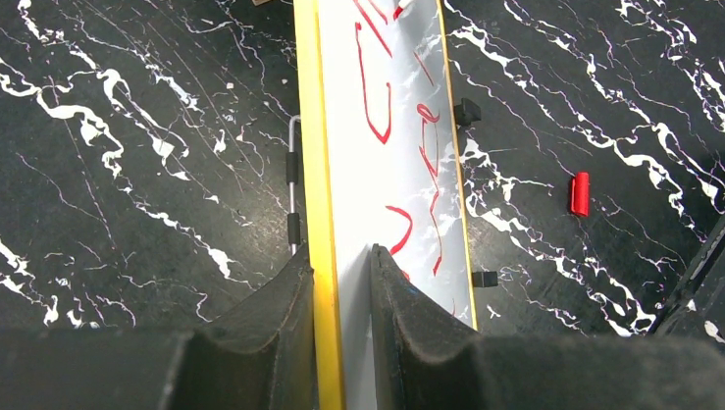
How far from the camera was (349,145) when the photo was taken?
0.136 meters

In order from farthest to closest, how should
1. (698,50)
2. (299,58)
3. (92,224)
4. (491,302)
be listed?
1. (698,50)
2. (491,302)
3. (92,224)
4. (299,58)

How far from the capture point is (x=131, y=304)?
339 millimetres

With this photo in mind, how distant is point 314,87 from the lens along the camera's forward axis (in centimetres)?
12.3

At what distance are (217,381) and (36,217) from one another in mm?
390

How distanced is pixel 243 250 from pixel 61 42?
242 mm

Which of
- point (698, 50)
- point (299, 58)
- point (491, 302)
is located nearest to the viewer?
point (299, 58)

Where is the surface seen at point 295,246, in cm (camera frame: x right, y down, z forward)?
(-5.8, 3.6, 36.5)

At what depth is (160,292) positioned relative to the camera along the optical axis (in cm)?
34.4

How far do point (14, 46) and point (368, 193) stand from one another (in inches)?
15.21

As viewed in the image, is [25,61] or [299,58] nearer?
[299,58]

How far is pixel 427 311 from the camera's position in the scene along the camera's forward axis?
8.6cm

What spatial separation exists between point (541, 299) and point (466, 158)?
0.148 metres

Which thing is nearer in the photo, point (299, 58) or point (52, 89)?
point (299, 58)

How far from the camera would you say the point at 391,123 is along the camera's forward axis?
0.187 meters

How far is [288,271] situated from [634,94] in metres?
0.464

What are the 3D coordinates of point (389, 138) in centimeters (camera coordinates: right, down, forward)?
(1.1, -2.8, 18.0)

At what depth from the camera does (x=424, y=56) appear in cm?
27.8

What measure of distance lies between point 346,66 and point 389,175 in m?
0.050

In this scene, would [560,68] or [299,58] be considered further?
[560,68]

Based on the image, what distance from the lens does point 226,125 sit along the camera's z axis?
0.371 metres

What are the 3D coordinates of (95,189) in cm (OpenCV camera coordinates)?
(-22.4, -1.3, 34.6)

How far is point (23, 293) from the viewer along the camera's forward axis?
32.7 centimetres
